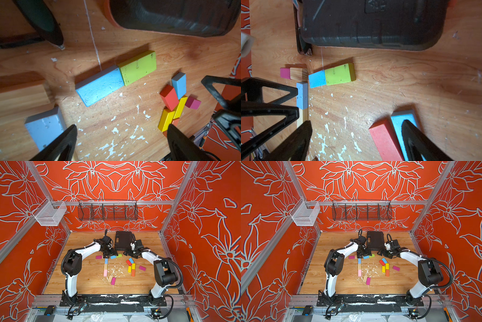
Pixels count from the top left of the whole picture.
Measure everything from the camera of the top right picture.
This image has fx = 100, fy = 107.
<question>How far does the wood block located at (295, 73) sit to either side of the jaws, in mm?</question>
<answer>left 163 mm</answer>
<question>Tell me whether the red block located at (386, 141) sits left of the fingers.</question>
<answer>no</answer>
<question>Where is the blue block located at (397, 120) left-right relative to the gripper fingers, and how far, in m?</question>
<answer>right 0.051 m</answer>
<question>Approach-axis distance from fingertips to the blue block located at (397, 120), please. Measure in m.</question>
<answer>0.027 m</answer>
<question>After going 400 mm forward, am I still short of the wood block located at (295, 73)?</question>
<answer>no</answer>
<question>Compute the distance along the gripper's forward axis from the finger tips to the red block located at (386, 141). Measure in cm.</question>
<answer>2.0 cm</answer>
